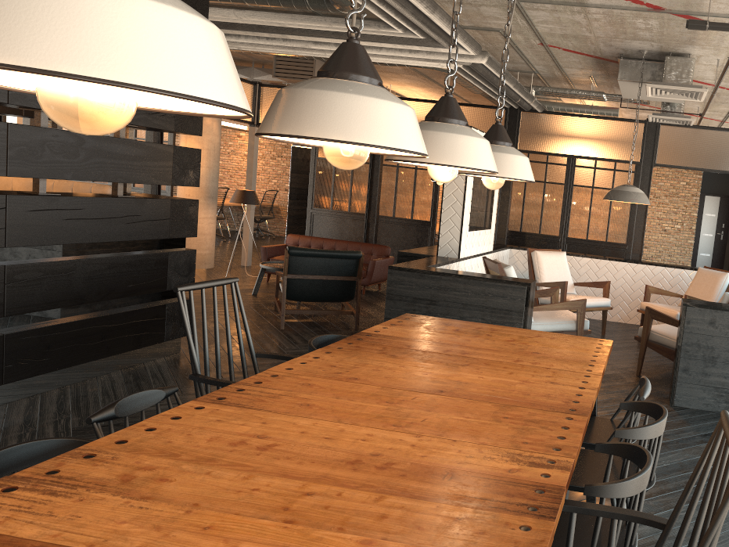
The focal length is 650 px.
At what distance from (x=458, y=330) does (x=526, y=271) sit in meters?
5.38

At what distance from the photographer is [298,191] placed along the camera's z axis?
53.8 feet

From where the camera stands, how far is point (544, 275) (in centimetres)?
731

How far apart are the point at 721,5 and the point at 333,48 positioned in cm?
369

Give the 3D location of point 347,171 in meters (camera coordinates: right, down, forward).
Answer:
(-0.24, -1.67, 11.34)

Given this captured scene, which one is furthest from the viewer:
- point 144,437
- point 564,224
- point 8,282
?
point 564,224

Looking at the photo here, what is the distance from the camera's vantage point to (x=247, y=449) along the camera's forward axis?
5.94 ft

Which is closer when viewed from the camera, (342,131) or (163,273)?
(342,131)

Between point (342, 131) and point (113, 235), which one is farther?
point (113, 235)

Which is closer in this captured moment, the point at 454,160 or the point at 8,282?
the point at 454,160

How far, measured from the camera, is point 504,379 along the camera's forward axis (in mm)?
2459

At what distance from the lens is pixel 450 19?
4.99 metres

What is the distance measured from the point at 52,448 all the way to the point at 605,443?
5.09ft

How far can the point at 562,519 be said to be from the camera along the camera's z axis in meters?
2.04

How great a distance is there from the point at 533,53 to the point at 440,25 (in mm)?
2557

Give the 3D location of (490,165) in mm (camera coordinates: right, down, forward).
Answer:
(381, -339, 2029)

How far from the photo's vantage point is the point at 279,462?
1725 millimetres

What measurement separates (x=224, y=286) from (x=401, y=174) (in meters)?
8.24

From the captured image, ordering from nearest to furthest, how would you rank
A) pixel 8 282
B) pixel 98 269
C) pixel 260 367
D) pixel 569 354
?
1. pixel 569 354
2. pixel 8 282
3. pixel 98 269
4. pixel 260 367

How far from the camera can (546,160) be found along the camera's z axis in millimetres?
9934

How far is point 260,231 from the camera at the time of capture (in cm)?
1539

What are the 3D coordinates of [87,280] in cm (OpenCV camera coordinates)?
(-165, 4, 486)

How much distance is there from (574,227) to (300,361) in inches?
316
